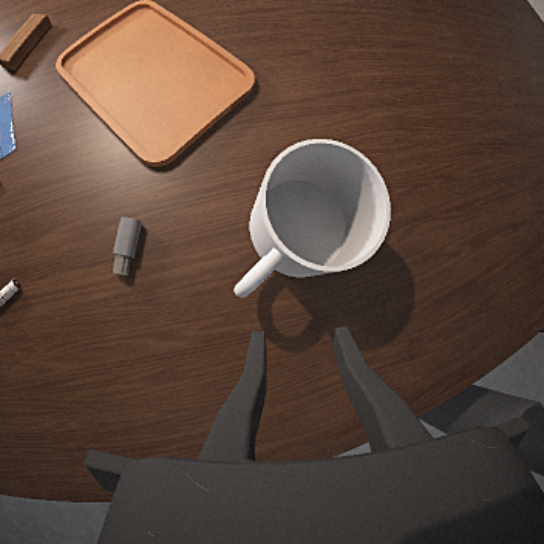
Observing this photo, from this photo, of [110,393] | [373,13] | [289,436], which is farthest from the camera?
[373,13]

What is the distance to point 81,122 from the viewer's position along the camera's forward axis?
0.793 ft

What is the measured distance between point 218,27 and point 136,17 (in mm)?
101

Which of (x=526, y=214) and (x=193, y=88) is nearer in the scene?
(x=193, y=88)

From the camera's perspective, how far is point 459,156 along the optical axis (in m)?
0.302

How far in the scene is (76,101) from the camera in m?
0.241

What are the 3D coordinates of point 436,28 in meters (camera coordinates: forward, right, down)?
(0.319, 0.248, -0.347)

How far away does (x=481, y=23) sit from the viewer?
0.343m

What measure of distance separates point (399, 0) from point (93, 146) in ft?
1.517

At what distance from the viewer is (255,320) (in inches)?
10.15

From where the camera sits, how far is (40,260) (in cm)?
23.1

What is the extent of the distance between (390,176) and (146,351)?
27.4 cm

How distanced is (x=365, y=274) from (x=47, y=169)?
31.4 cm

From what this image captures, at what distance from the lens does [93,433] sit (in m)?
0.230

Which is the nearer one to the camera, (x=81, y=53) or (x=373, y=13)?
(x=81, y=53)

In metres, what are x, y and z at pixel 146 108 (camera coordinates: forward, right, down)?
(0.249, -0.119, -0.148)

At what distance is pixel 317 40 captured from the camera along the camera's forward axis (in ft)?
0.934

